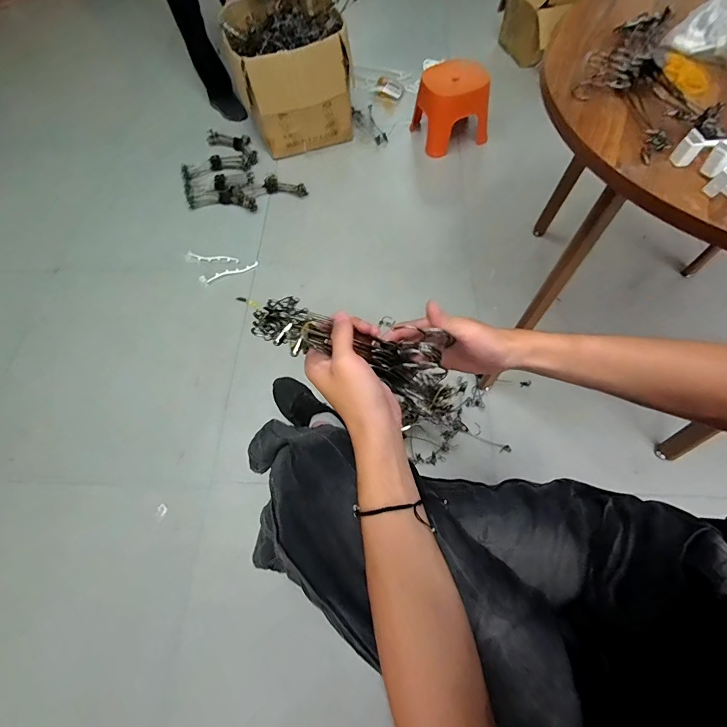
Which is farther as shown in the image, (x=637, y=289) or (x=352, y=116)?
(x=352, y=116)

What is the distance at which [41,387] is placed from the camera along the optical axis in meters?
1.280

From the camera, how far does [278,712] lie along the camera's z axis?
1.071 m

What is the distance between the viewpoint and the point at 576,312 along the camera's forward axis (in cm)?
151.7

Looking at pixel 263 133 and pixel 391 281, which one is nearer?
pixel 391 281

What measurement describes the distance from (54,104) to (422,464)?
2.175m

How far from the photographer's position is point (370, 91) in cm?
166.4

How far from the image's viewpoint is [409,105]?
64.62 inches

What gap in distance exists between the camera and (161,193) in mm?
1640

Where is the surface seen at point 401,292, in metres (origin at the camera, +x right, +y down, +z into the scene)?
(0.127, -0.243, 1.293)

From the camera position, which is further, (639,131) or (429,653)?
(639,131)

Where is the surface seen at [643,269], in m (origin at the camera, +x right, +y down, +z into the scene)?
(0.949, -0.319, 1.288)

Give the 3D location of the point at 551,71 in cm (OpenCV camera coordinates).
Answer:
(29.7, -46.0, 60.0)

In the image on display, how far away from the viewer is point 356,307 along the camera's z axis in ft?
4.142

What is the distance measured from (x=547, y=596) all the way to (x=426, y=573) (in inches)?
8.15

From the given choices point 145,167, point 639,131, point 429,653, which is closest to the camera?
point 429,653

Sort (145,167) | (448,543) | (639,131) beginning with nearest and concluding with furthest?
(448,543)
(639,131)
(145,167)

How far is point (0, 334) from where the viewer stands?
1573mm

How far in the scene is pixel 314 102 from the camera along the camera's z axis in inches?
56.55

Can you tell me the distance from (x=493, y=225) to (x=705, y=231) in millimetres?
967

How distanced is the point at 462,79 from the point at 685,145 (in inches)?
45.84

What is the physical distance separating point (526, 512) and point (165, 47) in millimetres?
2342

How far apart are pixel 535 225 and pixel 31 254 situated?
182.6 centimetres
